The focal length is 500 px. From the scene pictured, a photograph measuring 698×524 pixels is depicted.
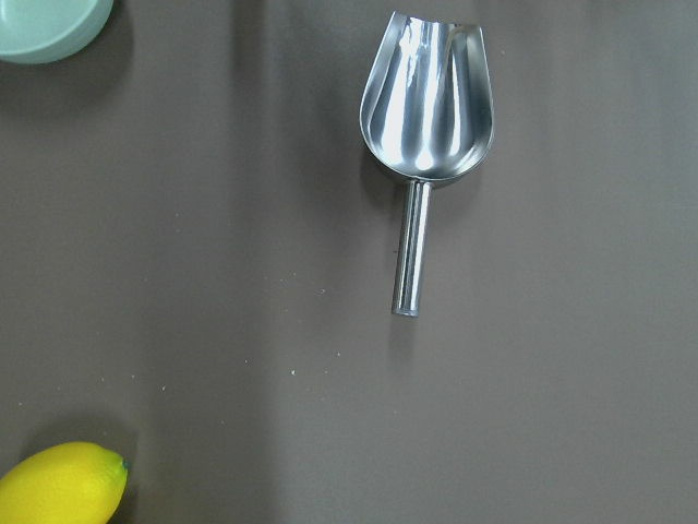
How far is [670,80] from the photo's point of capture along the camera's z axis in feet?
1.345

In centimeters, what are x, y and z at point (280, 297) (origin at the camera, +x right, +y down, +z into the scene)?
(-5.3, 2.8, 38.7)

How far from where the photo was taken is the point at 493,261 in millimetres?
395

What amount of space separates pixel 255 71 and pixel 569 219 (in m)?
0.275

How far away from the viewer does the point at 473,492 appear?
1.253ft

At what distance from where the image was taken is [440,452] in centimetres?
38.3

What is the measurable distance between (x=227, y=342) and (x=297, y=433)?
0.285 ft

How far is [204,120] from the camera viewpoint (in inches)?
15.52

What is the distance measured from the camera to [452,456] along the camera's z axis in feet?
1.258

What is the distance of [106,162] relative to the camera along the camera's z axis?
1.277 feet

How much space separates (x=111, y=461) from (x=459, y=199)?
1.034 feet

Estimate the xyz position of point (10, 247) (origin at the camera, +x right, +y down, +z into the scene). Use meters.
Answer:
(-0.258, -0.010, 0.382)

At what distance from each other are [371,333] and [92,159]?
0.832 ft

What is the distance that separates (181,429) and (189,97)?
255 millimetres

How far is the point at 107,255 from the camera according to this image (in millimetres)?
384

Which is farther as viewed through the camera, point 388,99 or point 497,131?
point 497,131

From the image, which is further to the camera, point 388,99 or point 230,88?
point 230,88

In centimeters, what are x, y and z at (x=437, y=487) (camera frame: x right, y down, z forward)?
(6.6, 17.2, 38.1)

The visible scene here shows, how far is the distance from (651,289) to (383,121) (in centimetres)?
24.9

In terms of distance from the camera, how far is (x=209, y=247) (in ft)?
1.272
